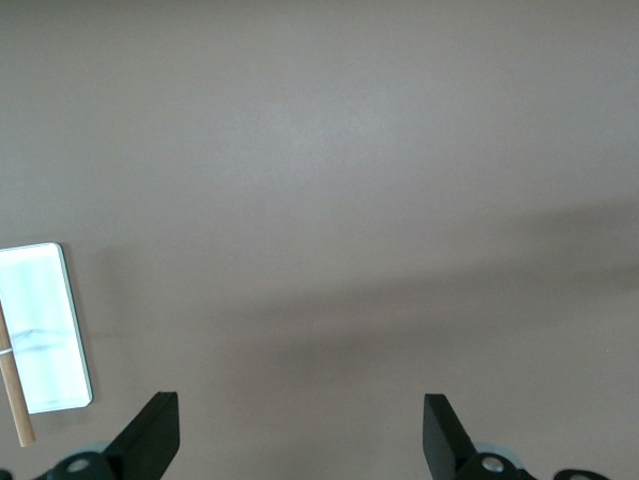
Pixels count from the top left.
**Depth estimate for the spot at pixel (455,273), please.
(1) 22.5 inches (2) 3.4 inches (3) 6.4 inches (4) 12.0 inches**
1

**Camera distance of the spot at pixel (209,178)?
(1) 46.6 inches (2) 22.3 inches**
2

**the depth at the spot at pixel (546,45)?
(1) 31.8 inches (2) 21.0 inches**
2

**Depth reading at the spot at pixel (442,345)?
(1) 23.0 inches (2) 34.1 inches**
1

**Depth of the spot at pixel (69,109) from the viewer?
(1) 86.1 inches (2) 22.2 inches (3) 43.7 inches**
2

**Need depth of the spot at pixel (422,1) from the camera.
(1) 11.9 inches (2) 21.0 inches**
2

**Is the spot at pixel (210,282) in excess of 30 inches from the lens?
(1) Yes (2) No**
2

